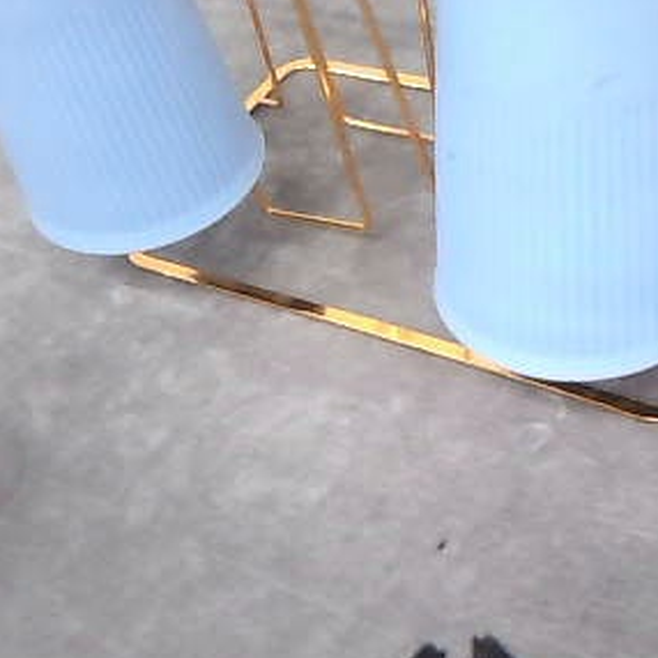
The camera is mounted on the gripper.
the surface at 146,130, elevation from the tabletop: 8 centimetres
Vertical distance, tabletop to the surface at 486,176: 10 centimetres
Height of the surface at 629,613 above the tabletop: 0 centimetres
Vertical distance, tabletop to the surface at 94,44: 11 centimetres
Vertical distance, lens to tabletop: 26 centimetres
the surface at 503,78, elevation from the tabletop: 12 centimetres
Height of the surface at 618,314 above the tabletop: 6 centimetres
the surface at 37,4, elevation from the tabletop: 12 centimetres
